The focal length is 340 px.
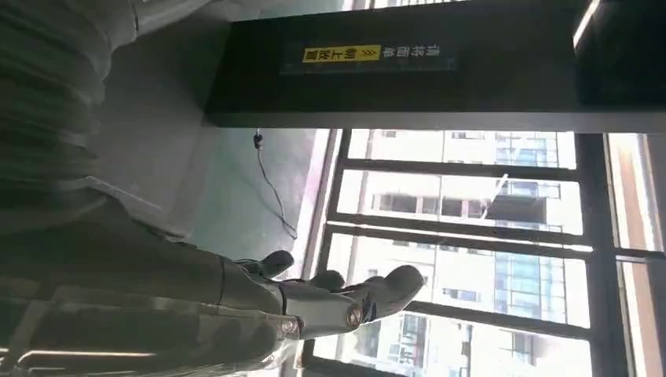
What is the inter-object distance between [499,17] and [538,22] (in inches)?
1.24

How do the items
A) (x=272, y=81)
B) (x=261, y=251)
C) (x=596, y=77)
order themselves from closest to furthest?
1. (x=596, y=77)
2. (x=272, y=81)
3. (x=261, y=251)

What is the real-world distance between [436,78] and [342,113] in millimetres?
89

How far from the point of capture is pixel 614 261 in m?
1.283

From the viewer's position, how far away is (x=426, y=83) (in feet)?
0.987

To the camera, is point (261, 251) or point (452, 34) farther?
point (261, 251)

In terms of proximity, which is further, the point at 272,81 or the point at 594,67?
the point at 272,81

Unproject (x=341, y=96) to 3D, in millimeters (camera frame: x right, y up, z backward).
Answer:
(7, 90, -325)

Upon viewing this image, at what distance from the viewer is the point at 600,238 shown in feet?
4.327

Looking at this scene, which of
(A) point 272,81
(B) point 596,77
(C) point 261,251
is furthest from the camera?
(C) point 261,251

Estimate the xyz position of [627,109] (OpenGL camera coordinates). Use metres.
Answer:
(0.214, 0.059, -0.244)

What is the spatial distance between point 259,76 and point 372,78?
4.93 inches

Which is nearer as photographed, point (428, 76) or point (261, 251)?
point (428, 76)

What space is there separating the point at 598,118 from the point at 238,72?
13.28 inches

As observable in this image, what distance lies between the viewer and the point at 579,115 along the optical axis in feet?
0.843

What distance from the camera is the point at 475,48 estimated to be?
0.968ft

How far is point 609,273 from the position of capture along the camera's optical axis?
1.275 m

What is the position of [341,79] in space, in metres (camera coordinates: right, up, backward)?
(0.008, 0.108, -0.331)

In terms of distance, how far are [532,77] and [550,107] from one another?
31mm

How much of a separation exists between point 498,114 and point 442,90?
5.0 cm

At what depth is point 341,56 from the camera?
0.339 meters

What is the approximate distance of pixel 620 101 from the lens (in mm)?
246

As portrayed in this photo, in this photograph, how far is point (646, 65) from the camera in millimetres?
247
